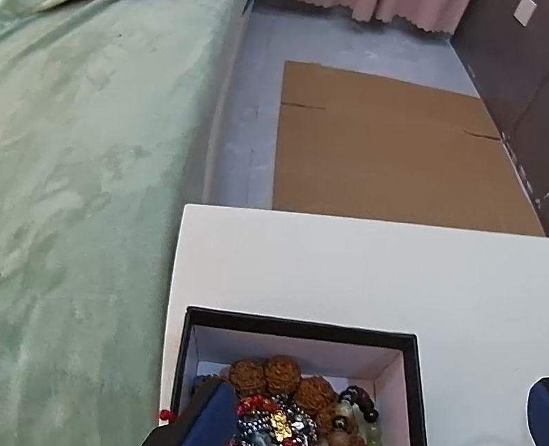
[request] Work out how far the point at (37, 192) is from the camera's viewpoint. Round it.
[reply] 29 cm
[request] Distance, the point at (511, 296) to the point at (335, 62)? Round it.
[reply] 120 cm
[request] Which of the point at (411, 408) and the point at (187, 42) is at the front, depth-wise?
[reply] The point at (411, 408)
[request] Quick check: how far is the point at (37, 192) from the point at (411, 408)? Round it.
[reply] 29 cm
